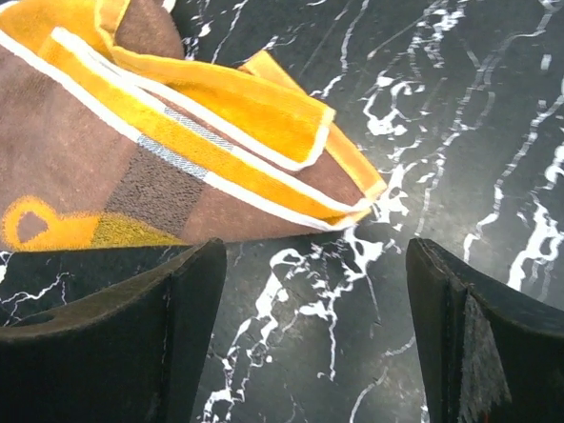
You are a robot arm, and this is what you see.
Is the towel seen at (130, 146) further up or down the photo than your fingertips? up
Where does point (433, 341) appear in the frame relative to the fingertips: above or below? below
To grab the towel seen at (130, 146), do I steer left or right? left
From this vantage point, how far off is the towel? 9.7 inches
